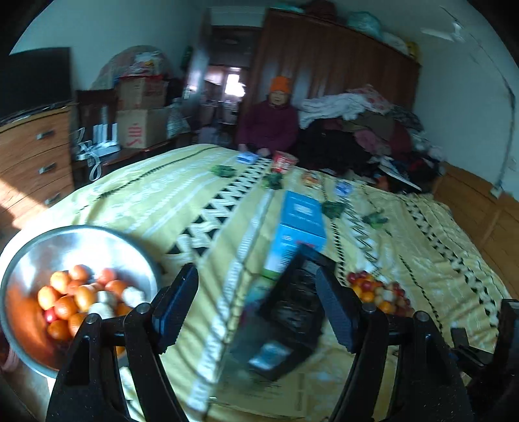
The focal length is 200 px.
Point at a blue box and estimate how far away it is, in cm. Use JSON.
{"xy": [301, 224], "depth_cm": 32.9}
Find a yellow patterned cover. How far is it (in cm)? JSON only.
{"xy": [186, 214], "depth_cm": 51.5}
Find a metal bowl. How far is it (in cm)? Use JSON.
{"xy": [98, 248], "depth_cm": 27.0}
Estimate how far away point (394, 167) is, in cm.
135.4
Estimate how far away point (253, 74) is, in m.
1.700
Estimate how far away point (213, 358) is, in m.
0.212
